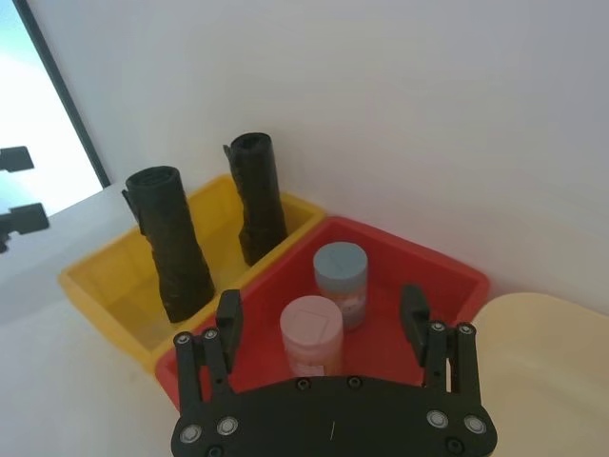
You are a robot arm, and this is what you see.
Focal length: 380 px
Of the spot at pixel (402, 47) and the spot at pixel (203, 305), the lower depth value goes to the spot at pixel (402, 47).
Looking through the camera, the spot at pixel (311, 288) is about 16.5 inches away.
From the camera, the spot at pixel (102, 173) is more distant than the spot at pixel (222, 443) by 28.8 inches.
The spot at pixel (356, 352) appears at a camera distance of 14.2 inches.
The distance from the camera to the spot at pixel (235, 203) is 21.3 inches.
